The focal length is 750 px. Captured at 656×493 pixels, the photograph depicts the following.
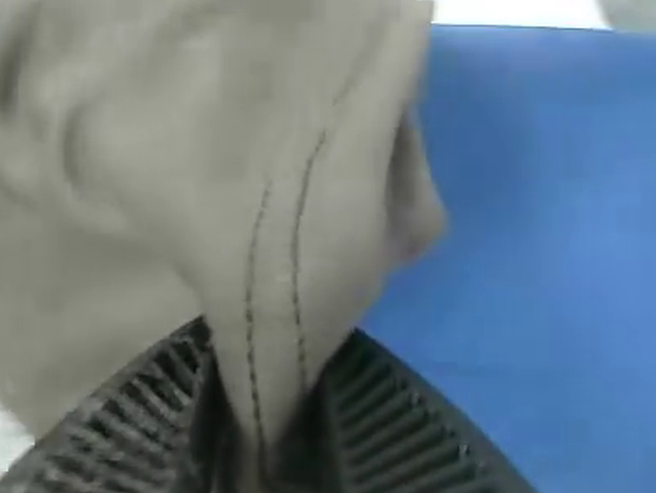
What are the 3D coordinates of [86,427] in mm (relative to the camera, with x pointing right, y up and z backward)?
(-31, -24, -98)

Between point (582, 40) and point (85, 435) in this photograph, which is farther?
point (582, 40)

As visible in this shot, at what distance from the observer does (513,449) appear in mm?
238

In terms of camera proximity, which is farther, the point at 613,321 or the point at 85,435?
the point at 613,321

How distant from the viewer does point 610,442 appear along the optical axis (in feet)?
0.783

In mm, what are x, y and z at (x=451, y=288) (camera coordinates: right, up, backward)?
(38, -13, -233)

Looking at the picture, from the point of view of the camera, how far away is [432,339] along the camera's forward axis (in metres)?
0.234

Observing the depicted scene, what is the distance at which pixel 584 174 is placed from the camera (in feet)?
0.752

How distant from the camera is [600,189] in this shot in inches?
9.05

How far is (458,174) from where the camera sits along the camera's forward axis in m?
0.229

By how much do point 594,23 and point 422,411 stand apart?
177 millimetres

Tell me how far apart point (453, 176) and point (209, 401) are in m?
0.138

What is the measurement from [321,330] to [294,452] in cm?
2.3

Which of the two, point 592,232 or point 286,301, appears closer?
point 286,301

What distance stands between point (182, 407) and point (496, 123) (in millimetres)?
154

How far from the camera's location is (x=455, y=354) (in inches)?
9.22

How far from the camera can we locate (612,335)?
0.770 ft

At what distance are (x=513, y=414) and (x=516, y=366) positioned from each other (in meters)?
0.015

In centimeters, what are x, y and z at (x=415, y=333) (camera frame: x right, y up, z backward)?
(2.7, -2.7, -23.3)

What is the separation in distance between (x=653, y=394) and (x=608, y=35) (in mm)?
111

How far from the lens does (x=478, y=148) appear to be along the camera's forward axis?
0.228 meters
